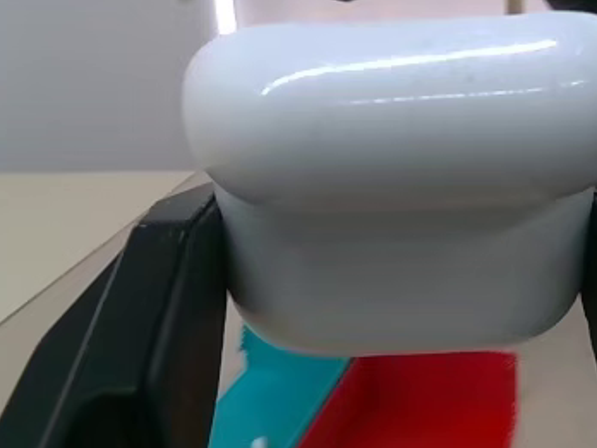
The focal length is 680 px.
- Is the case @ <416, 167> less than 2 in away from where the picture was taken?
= Nope.
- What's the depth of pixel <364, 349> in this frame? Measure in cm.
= 9.6
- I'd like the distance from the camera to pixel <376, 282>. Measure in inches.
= 3.5
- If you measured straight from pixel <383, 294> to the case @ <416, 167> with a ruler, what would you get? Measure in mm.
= 24
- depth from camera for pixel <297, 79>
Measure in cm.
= 7.2
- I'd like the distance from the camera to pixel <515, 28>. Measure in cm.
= 7.3
